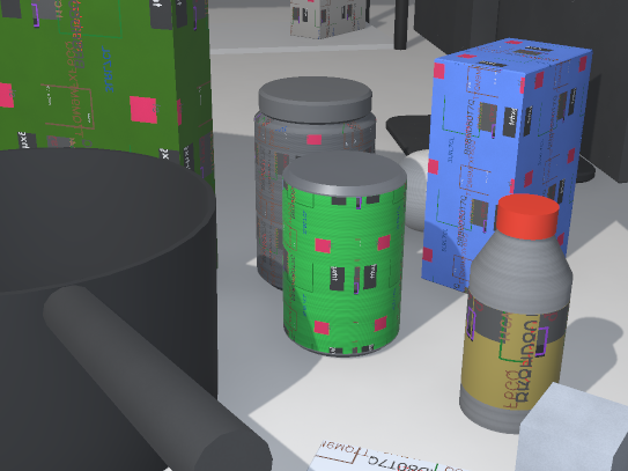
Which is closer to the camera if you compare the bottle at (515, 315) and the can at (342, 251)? bottle
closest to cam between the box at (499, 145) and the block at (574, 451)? block
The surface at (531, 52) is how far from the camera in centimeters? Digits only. 58.9
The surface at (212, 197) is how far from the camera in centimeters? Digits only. 45.6
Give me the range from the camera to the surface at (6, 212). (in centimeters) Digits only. 53.7
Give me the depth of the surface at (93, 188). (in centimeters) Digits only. 53.8
